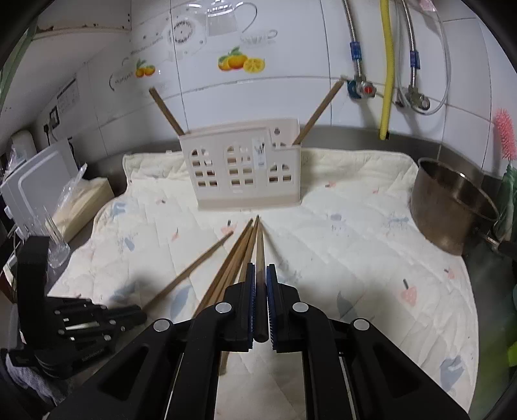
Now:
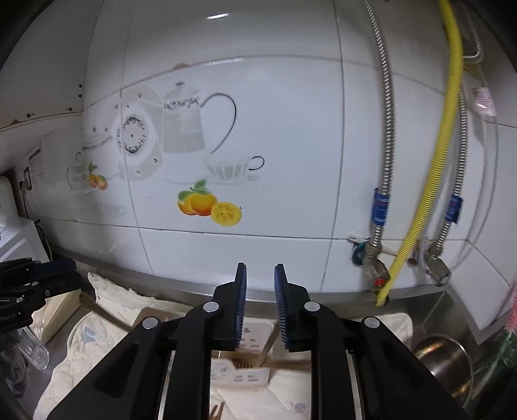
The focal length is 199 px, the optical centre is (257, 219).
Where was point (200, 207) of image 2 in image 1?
[235, 64]
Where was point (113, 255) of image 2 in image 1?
[151, 133]
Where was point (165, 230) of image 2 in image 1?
[205, 88]
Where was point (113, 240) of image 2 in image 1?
[154, 117]
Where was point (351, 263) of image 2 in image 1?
[349, 99]
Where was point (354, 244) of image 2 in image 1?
[347, 81]
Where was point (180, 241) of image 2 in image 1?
[217, 94]
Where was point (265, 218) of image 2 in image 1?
[281, 65]
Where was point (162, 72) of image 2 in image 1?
out of view
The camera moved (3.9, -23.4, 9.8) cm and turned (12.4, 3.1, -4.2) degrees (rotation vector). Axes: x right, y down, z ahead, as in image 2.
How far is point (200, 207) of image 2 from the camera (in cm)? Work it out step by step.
Match in image 1: (235, 64)
Lens distortion: too large to triangulate
Depth ≈ 28.4 cm
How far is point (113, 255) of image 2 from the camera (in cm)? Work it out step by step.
Match in image 1: (151, 133)
Lens distortion: too large to triangulate
Depth ≈ 36.5 cm
